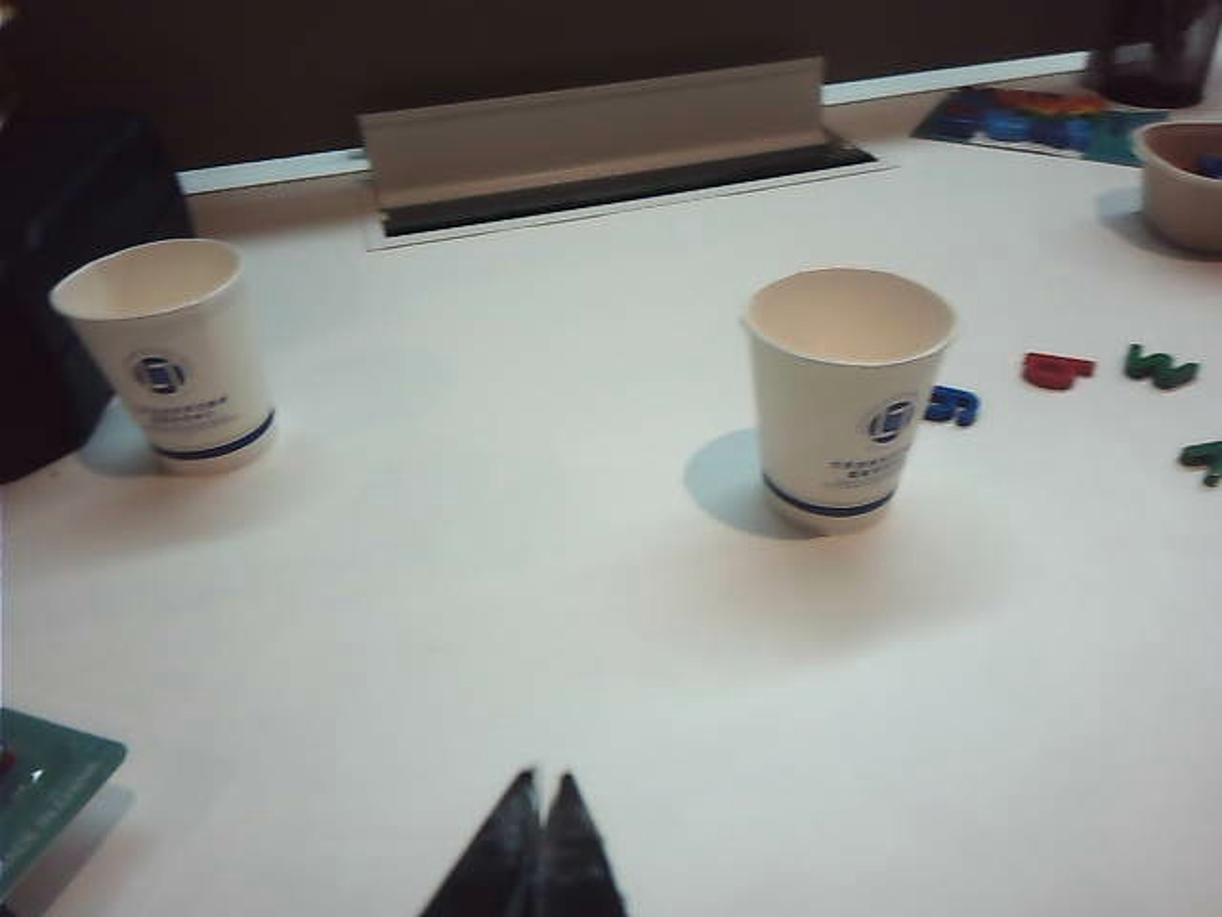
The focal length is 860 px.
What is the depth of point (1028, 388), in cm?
41.8
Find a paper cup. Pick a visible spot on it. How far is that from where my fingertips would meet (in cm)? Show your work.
Where the fingertips would meet: pixel (542, 808), depth ≈ 9.5 cm
Paper cup: pixel (850, 392), depth ≈ 29.2 cm
Ahead = object depth − fingertip depth = 29.2 − 9.5 = 19.7 cm
Right of the fingertips ≈ 8.4 cm
Down from the fingertips ≈ -6.1 cm
Total distance = √(ahead² + right² + down²) = √(19.7² + 8.4² + (-6.1)²) = 22.3 cm
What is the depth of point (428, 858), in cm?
24.6
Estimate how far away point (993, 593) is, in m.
0.32
